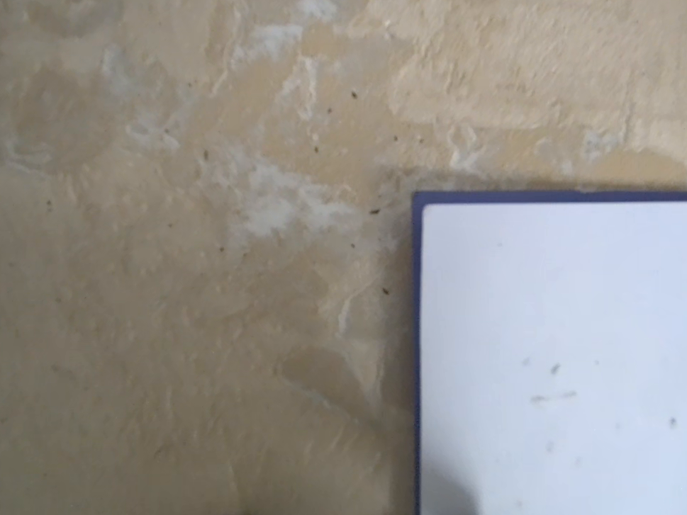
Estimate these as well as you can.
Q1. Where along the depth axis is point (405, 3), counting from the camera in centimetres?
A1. 9.4 cm

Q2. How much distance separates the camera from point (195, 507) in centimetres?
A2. 9.2 cm

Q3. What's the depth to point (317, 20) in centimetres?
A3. 9.3 cm

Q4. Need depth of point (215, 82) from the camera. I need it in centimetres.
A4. 9.2 cm

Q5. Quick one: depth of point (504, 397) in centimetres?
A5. 9.3 cm

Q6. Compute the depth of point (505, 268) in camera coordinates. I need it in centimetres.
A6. 9.4 cm

